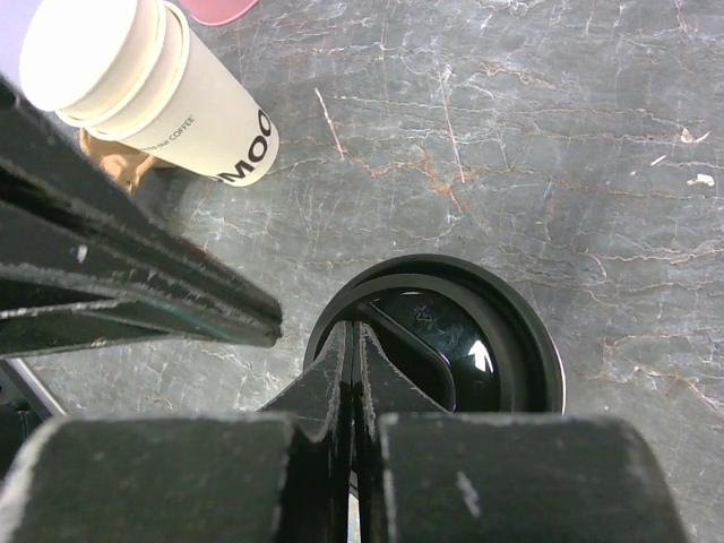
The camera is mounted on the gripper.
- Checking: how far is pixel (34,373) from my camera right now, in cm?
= 40.7
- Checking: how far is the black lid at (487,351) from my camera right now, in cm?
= 14.4
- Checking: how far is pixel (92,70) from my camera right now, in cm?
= 21.2
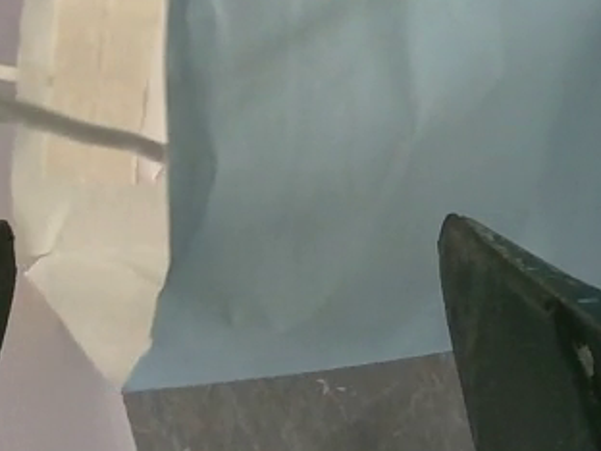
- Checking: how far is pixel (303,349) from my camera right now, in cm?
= 21.8
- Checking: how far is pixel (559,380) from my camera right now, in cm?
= 10.1
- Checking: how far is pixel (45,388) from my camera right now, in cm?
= 83.2
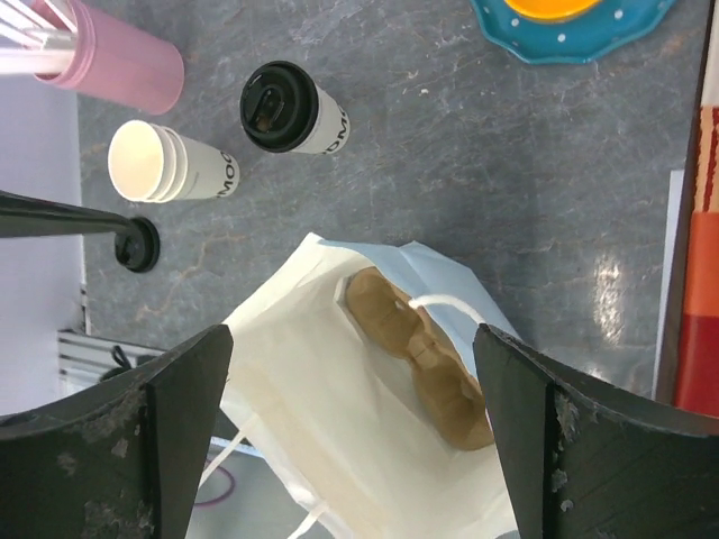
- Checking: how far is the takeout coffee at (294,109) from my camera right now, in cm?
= 42.2
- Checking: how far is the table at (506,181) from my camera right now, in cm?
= 46.2
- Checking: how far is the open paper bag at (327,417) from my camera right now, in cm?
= 37.1
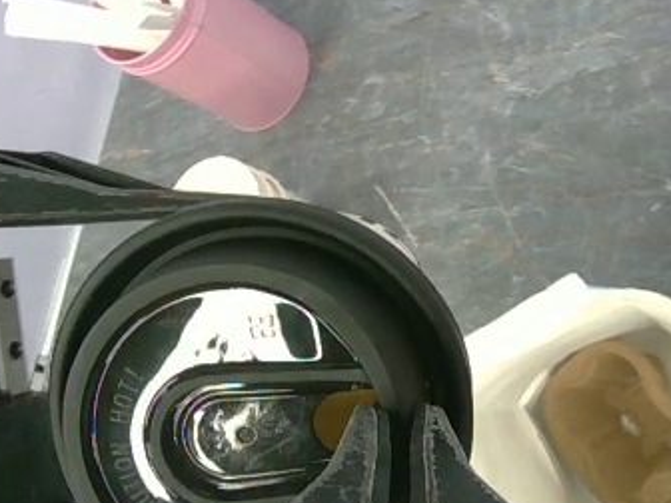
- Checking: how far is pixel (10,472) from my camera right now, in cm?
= 24.1
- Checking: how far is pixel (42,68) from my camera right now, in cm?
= 88.0
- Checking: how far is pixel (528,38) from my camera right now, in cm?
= 61.7
